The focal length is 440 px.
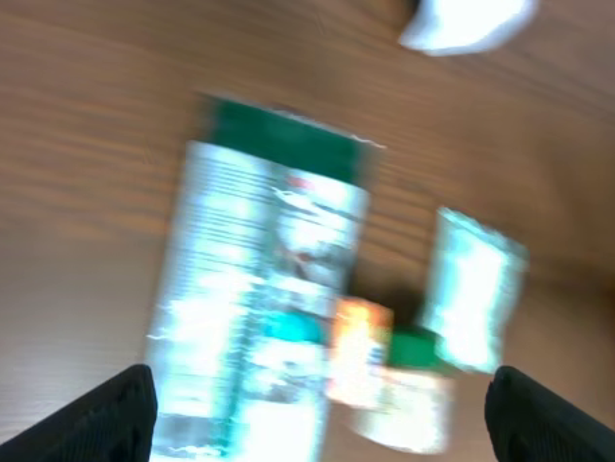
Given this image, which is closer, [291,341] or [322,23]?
[291,341]

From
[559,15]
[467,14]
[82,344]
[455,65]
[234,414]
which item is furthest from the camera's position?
[559,15]

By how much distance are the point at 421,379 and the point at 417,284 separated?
99mm

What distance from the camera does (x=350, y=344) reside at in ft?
1.047

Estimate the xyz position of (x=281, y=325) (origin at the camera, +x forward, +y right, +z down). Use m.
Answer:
(0.335, -0.019, 0.072)

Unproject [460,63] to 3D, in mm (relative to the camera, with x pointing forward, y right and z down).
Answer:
(420, 149, -161)

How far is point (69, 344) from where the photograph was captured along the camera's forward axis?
300 millimetres

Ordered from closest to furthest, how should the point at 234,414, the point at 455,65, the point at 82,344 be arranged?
the point at 82,344 → the point at 234,414 → the point at 455,65

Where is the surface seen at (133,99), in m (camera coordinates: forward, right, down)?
(0.317, -0.125, -0.095)

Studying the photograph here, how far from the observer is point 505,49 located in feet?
1.443

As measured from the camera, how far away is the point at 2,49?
290 millimetres

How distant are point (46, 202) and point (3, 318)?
80mm

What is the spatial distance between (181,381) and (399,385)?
15.9 cm

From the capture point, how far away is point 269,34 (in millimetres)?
354

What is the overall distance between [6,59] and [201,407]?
10.64 inches

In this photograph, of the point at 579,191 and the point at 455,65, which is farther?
the point at 579,191

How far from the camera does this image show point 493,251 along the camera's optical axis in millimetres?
401

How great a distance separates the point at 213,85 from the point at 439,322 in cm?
27.1

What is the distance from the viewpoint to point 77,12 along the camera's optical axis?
0.306 meters

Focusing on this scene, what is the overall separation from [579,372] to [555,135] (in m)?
0.261

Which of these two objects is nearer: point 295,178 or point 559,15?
point 295,178

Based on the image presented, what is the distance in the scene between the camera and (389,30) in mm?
393

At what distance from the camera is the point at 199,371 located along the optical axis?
0.318m
